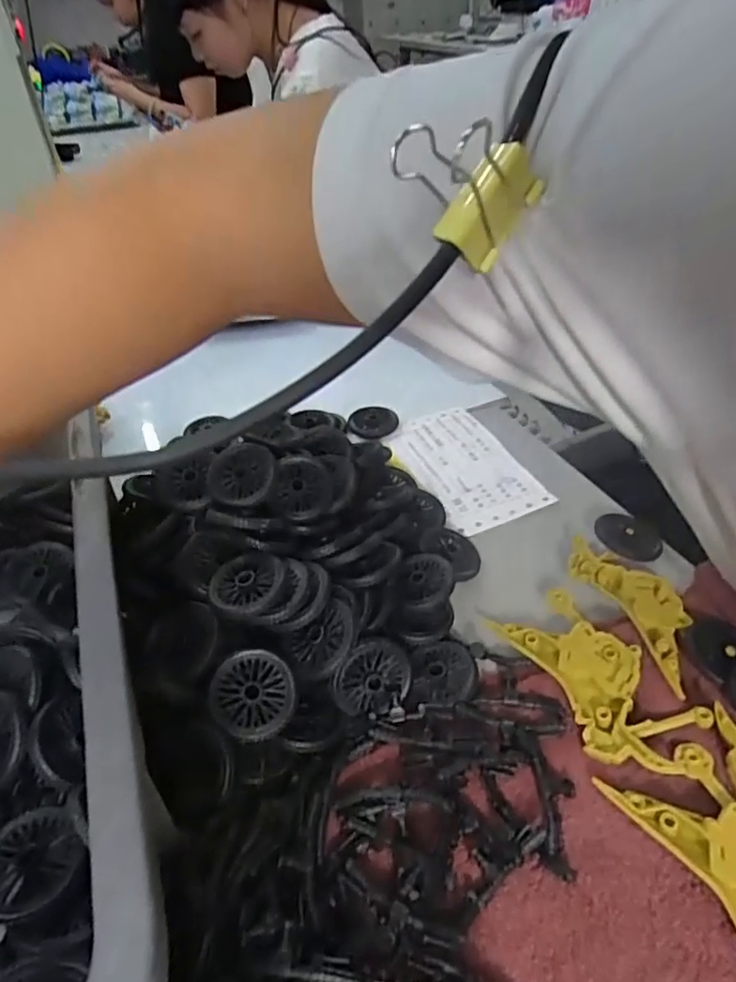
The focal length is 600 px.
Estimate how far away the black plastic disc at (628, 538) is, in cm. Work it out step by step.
Endpoints: (594, 522), (662, 552)
Physical size ≈ 4.3 cm
Apparent size = sqrt((662 - 594)^2 + (552 - 522)^2) = 74 px
Distance = focal length * physical size / apparent size = 600 * 4.3 / 74 = 34.9 cm
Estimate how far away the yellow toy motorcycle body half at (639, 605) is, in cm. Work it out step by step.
Endpoints: (569, 561), (685, 699)
Physical size ≈ 9.5 cm
Apparent size = sqrt((685 - 569)^2 + (699 - 561)^2) = 180 px
Distance = focal length * physical size / apparent size = 600 * 9.5 / 180 = 31.7 cm
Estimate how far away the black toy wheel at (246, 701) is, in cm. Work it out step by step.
Endpoints: (252, 649), (252, 742)
Physical size ≈ 4.1 cm
Apparent size = 742 - 649 = 93 px
Distance = focal length * physical size / apparent size = 600 * 4.1 / 93 = 26.5 cm
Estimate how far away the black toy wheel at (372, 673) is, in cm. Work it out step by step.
Endpoints: (372, 638), (371, 717)
Physical size ≈ 3.7 cm
Apparent size = sqrt((372 - 371)^2 + (717 - 638)^2) = 79 px
Distance = focal length * physical size / apparent size = 600 * 3.7 / 79 = 28.1 cm
